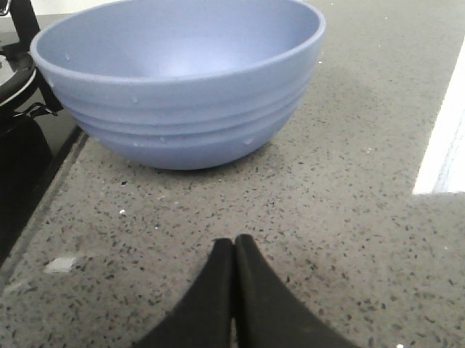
In the gripper frame, how far must I translate up or down so I'm aligned with the light blue bowl @ [182, 87]? Reply in plain English.
=> Aligning the fingers with the light blue bowl @ [182, 87], as seen in the wrist camera, takes a vertical move of 5.2 centimeters up.
